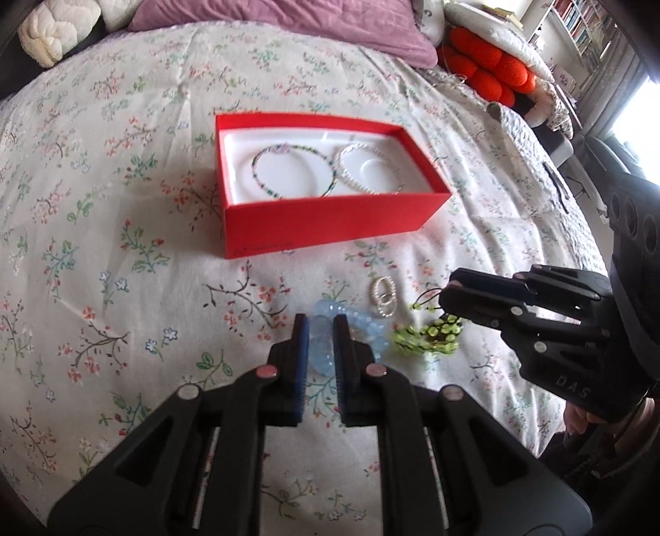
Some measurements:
Prompt: does the floral bedspread located at (123, 248) sit closer to the lens than pixel (489, 88) does
Yes or no?
Response: yes

Prompt: How far is pixel (365, 164) from where the picture was taken? Tell me briefly.
Response: Approximately 20.5 centimetres.

Prompt: Give me the direct distance from pixel (439, 174) to the open red box located at (330, 219). Tell me briefly.
Response: About 11.4 centimetres apart.

Prompt: Does pixel (503, 279) or pixel (435, 264) sit farther from the camera? Tell me briefly.
Response: That would be pixel (435, 264).

Prompt: What's the depth of pixel (365, 264) in this frame? Tell me briefly.
Response: Roughly 19.3 centimetres from the viewpoint.

